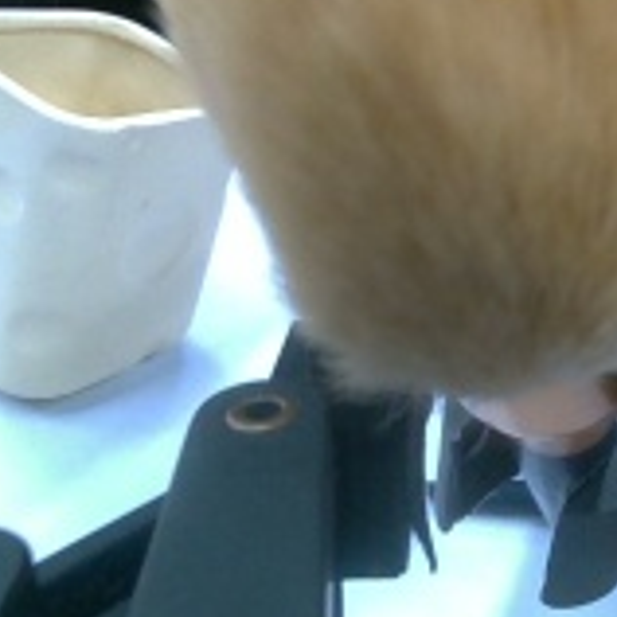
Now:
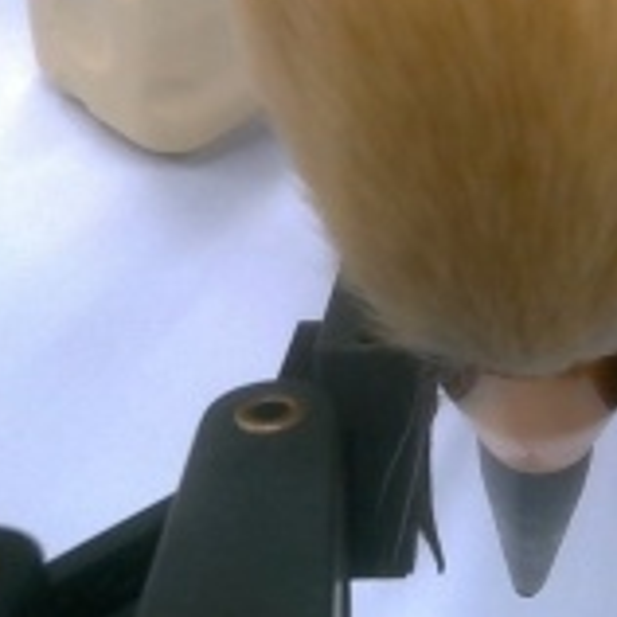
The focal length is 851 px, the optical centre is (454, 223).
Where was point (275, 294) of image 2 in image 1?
hidden
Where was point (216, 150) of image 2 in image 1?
[88, 398]
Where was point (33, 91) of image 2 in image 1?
out of view
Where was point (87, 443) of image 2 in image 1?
out of view
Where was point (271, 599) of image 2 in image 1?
on the gripper
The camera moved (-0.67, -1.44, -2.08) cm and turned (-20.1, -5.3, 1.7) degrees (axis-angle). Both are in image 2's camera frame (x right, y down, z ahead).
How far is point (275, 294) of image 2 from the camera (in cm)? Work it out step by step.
Same point in image 1: hidden, so can't triangulate
Depth by eye ≈ 29.0 cm
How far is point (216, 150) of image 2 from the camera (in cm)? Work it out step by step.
Same point in image 1: (88, 398)
Lens distortion: small
Corrected for the turn = (88, 398) rotated by (20.1, 5.3, -1.7) degrees = (183, 104)
Parallax in y = 104 − 150 = -46 px
Pixels from centre = 104 − 223 = -119 px
Depth = (focal length × move down − pixels from centre × move ahead) / parallax = (851 × (-1.44) − (-119) × (-2.08)) / (-46) = (-1225.44 − 247.52) / (-46) = -1472.96 / (-46) = 32.0 cm
